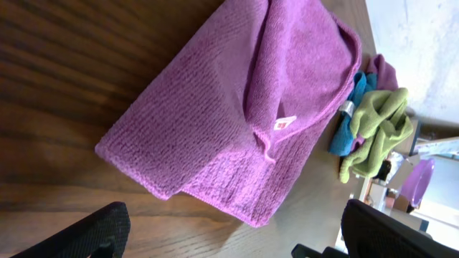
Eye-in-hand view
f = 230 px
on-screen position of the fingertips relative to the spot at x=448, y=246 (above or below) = Above.
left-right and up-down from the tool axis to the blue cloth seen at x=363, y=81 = 24.2cm right / 3.5cm down.
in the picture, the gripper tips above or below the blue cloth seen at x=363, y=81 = Below.
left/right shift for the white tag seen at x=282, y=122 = 4.3cm right.
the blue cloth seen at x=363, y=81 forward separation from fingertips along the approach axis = 34.9cm.
